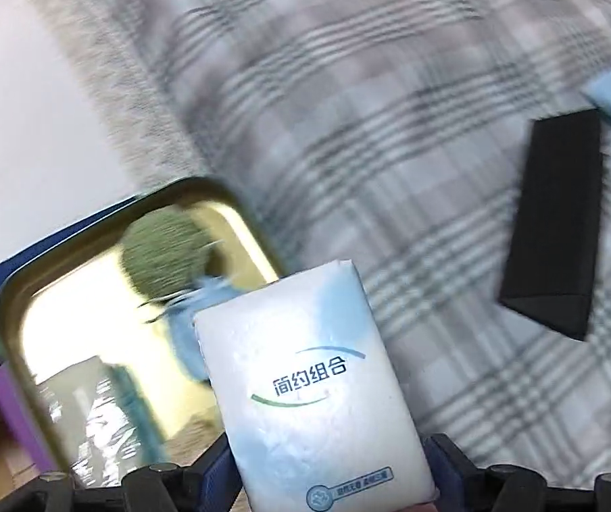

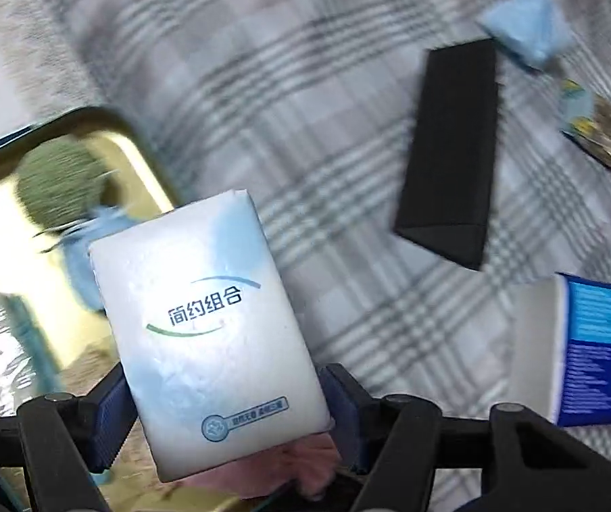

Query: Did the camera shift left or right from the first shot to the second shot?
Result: Right.
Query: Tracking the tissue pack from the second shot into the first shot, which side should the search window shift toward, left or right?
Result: Right.
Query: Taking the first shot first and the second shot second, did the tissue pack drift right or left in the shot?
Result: Left.
